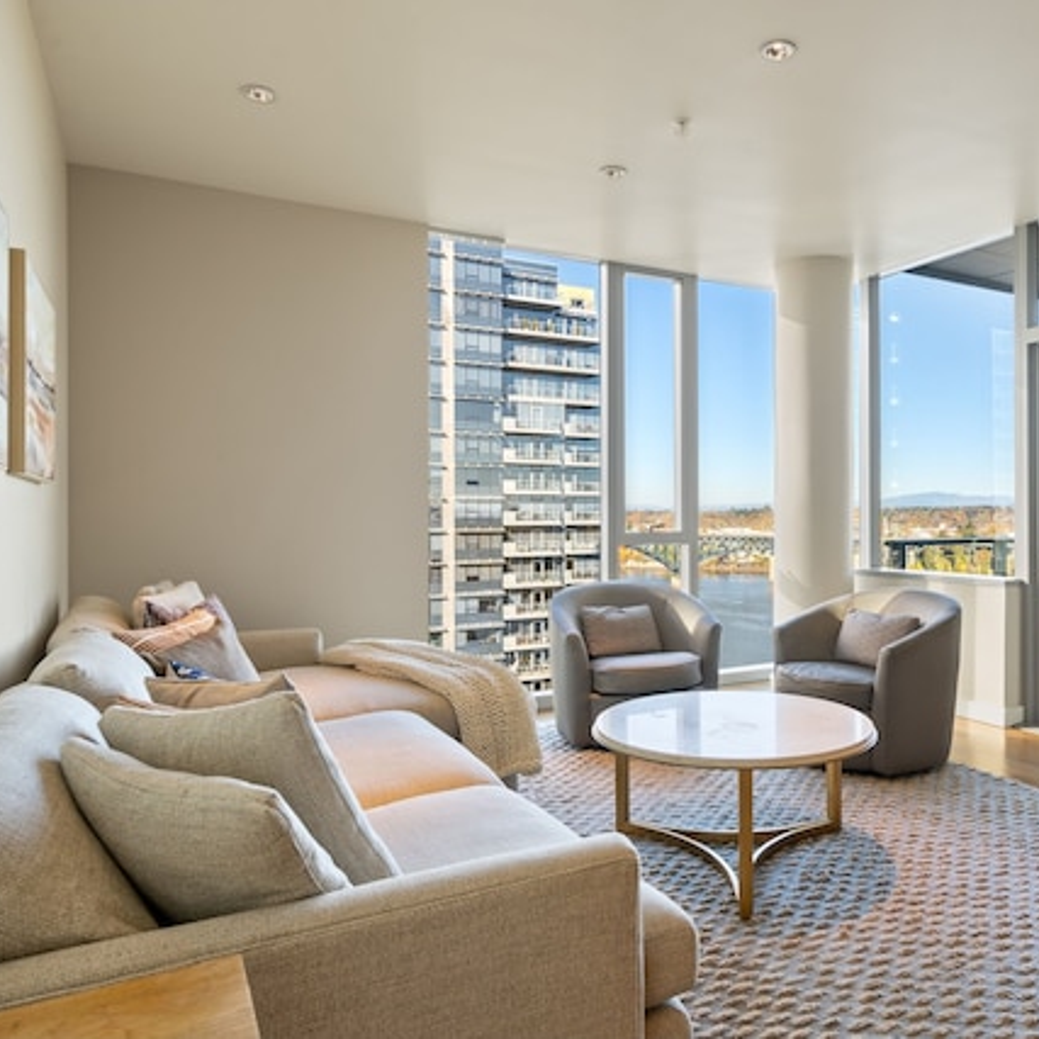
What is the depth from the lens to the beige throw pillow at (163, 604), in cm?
334.6
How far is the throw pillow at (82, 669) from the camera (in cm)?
202.1
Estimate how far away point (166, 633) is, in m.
3.037
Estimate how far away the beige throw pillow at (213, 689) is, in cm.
216.6
